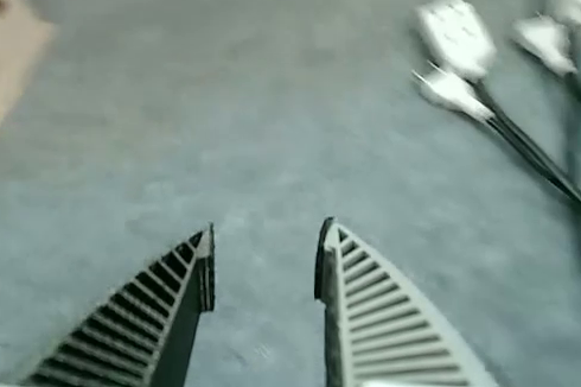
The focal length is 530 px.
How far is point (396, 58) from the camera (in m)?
0.360
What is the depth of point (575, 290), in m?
0.261
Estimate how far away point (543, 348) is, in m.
0.255
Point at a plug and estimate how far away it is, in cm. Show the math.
Pixel: (455, 35)
Edges: (432, 52), (483, 24)
Apparent size = √((483 − 432)² + (52 − 24)²) = 58 px
Physical size ≈ 3.6 cm
Distance from the camera = focal length × physical size / apparent size = 530 × 3.6 / 58 = 32.9 cm
